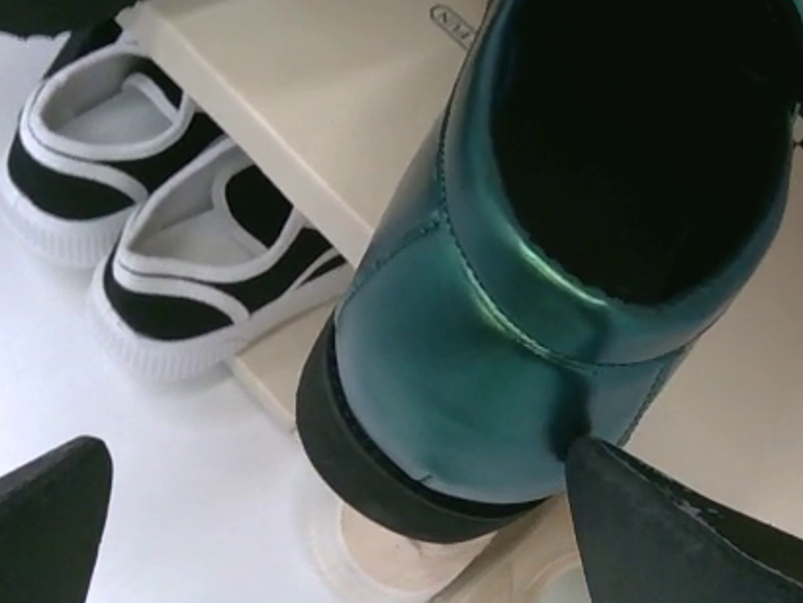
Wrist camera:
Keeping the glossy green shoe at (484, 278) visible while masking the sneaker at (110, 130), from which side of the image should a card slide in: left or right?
left
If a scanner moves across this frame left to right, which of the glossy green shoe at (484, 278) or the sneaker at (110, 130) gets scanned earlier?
the sneaker
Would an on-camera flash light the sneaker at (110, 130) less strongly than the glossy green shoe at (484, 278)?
yes
